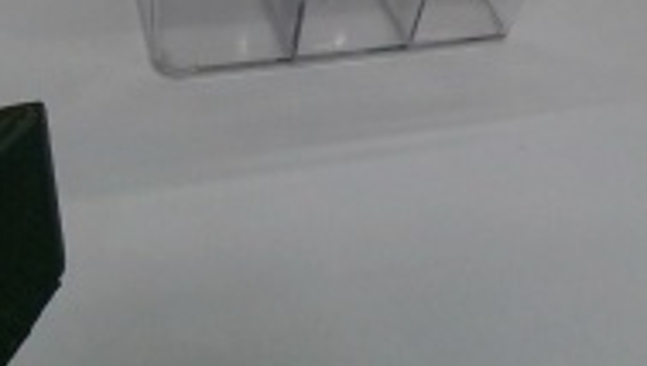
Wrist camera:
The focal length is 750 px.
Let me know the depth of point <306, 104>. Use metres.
0.226 metres or so.
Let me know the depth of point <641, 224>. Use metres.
0.217 metres or so.
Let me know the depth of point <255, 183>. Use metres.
0.206 metres or so.
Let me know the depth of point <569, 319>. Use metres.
0.195 metres or so.
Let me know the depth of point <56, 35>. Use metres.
0.227 metres or so.
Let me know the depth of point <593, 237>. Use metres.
0.212 metres or so.
